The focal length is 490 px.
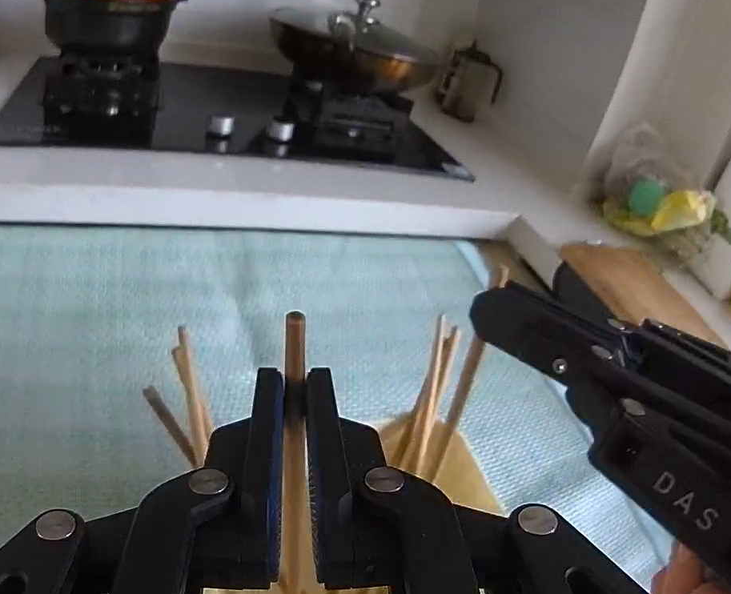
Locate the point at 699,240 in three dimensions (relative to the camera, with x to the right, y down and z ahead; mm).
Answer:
(663, -92, 807)

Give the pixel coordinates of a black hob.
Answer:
[214, 112]

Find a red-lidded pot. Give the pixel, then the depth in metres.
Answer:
(110, 4), 0.519 metres

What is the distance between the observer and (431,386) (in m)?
0.28

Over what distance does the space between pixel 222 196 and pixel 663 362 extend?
48.9cm

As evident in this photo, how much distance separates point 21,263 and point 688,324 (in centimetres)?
85.6

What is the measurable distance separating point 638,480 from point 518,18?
44.92 inches

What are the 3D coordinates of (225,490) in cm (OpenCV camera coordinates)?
(-2.2, 3.2, 7.5)

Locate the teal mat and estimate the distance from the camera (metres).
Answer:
[38, 336], 0.367 metres

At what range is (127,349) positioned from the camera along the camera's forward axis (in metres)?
0.40

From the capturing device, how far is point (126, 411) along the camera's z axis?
13.86 inches

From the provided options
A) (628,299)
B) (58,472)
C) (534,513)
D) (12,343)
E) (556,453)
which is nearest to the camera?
(534,513)

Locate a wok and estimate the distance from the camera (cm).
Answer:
[358,48], 65.6 cm

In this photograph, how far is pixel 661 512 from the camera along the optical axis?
89 millimetres

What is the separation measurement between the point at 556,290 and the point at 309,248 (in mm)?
360

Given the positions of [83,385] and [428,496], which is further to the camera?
[83,385]

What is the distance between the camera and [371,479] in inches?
3.24

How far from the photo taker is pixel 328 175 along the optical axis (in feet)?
2.13

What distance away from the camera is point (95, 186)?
46.8cm

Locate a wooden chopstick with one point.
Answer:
[294, 344]

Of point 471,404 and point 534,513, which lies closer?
point 534,513

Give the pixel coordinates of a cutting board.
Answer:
(630, 280)

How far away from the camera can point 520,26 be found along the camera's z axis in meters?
0.97
